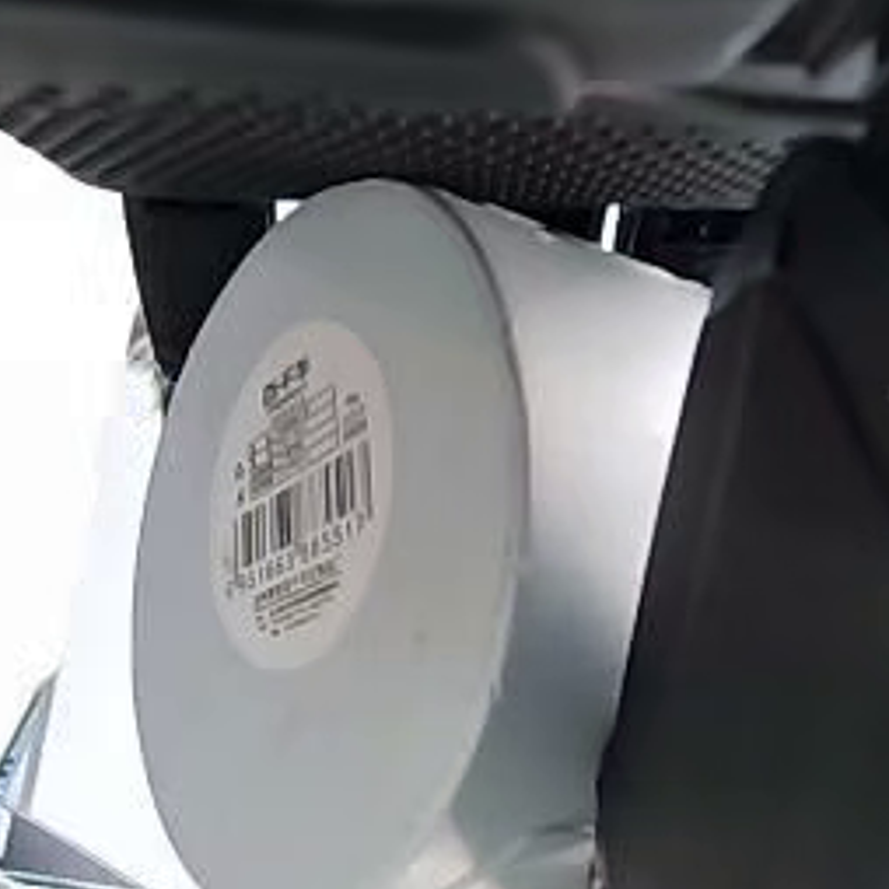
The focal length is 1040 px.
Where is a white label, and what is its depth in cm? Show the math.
Position in the image: (302, 481)
Opposite edges: (301, 327), (301, 663)
Span in pixels = 663 − 327 = 336 px
Real span ≈ 3.0 cm
Distance from the camera = focal length × real span / span in pixels = 1040 × 3.0 / 336 = 9.3 cm
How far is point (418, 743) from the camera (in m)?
0.07
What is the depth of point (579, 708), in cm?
7.2
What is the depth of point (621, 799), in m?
0.07
